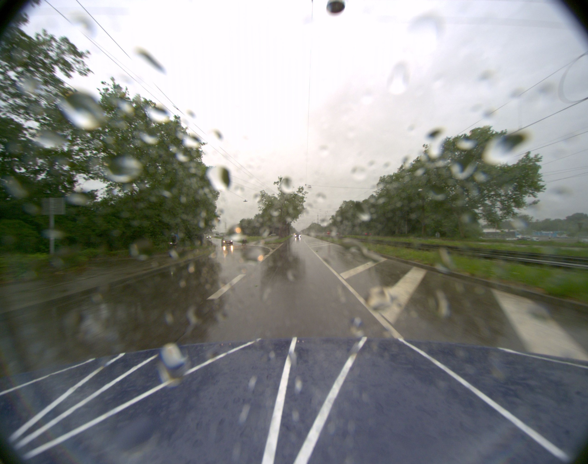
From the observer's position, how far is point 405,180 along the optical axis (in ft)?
153

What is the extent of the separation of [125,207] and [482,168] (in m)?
47.1

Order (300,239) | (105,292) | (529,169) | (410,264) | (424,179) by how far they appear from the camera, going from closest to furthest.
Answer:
(105,292)
(410,264)
(529,169)
(424,179)
(300,239)

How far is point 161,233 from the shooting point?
24.7 metres

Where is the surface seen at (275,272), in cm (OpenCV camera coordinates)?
(-83, 163, 876)

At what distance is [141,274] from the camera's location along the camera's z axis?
8834 millimetres

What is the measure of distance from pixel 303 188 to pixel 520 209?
116 feet

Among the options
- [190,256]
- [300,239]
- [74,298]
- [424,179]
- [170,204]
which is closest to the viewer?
[74,298]

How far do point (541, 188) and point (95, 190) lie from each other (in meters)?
52.4

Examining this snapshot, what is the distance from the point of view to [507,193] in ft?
104

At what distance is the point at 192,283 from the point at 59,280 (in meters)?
6.31

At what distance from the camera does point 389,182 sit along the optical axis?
186 feet

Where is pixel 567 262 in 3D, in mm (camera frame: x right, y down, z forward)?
(12559, 1325, 9536)

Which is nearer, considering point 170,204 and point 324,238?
point 170,204

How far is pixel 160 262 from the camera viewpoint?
12526 mm

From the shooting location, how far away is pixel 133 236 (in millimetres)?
20327

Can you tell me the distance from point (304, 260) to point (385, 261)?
14.4ft

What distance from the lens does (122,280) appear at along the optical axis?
7597mm

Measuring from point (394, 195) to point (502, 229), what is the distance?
18731mm

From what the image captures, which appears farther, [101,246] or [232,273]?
[101,246]

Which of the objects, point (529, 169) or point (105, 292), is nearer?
point (105, 292)

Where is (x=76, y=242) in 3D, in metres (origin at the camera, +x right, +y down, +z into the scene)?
(-16.81, 0.61, 15.86)

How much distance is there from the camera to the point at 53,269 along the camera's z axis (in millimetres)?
8546
